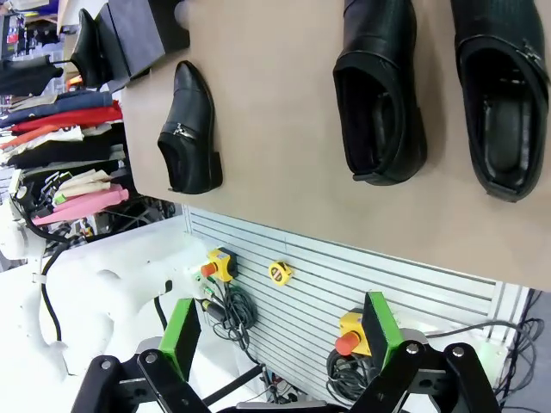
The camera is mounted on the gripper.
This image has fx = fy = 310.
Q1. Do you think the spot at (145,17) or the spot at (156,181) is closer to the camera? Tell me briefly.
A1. The spot at (145,17), it seems.

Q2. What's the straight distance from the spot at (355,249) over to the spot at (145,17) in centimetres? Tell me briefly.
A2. Roughly 65.5 centimeters.

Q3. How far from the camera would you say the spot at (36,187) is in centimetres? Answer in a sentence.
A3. The camera is 70.8 centimeters from the spot at (36,187).

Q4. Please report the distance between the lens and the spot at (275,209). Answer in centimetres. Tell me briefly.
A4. Somewhere near 53.0 centimeters.

